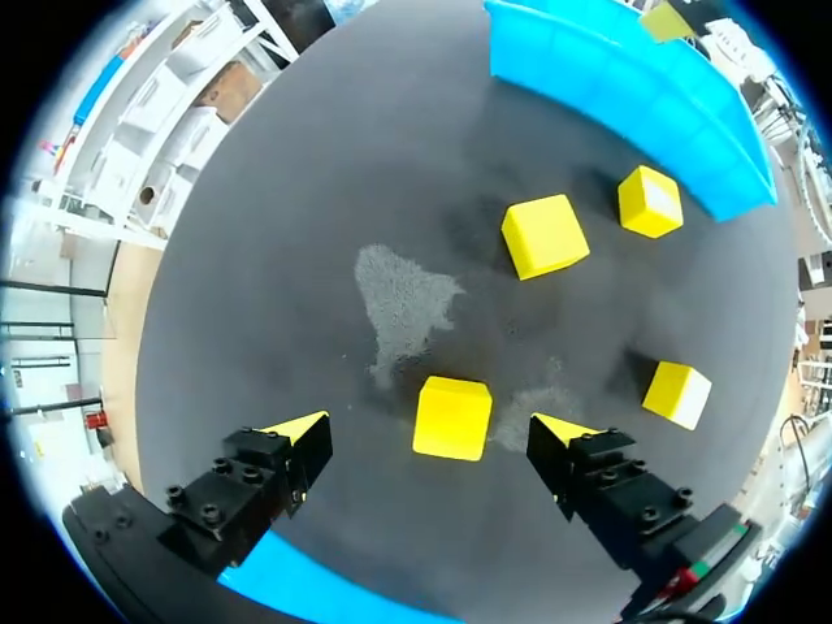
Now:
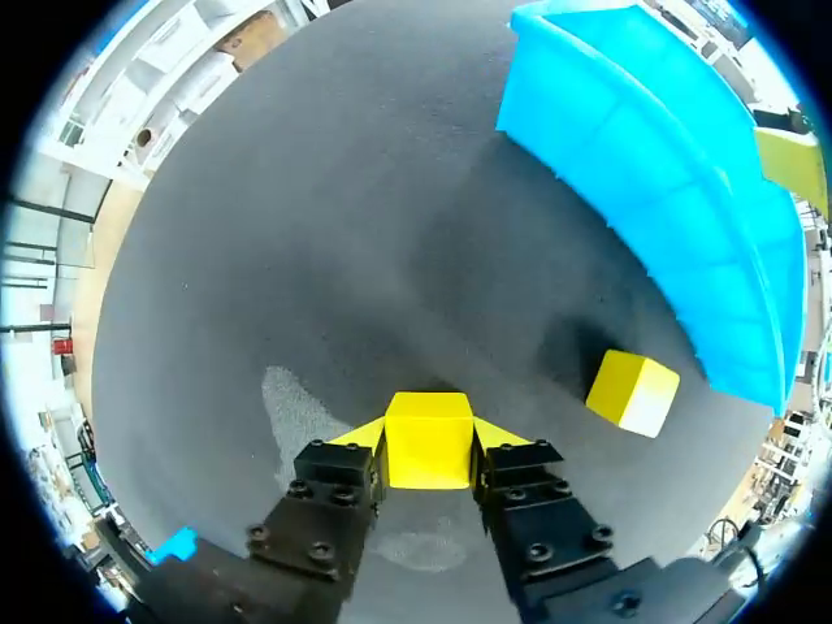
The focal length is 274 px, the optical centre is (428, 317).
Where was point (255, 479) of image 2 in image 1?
[349, 386]
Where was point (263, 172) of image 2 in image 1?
[329, 129]
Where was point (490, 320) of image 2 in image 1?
[531, 175]
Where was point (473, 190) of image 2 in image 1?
[491, 109]
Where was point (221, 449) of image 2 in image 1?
[308, 367]
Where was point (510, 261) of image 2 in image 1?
[530, 141]
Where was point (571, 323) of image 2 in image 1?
[586, 171]
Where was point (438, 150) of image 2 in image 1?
[459, 93]
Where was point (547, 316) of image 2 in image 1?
[568, 168]
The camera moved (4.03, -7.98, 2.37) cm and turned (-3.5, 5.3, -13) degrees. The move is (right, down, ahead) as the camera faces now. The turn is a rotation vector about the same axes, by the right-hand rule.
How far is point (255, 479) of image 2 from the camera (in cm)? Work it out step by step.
Match in image 1: (349, 386)
Lens distortion: too large to triangulate
Depth ≈ 11.9 cm
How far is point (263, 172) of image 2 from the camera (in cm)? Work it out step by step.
Match in image 1: (329, 129)
Lens distortion: too large to triangulate
Depth ≈ 11.7 cm
